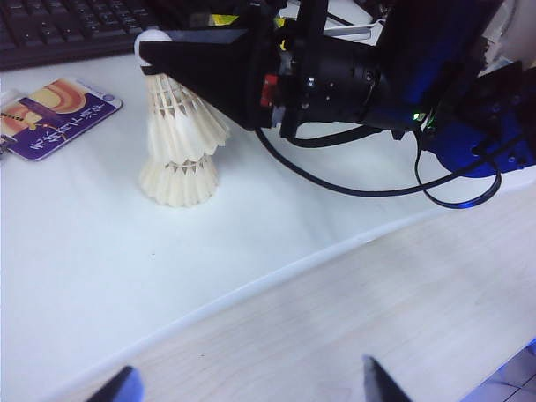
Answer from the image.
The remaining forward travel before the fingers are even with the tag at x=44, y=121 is 29.0 centimeters.
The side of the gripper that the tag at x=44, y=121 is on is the left.
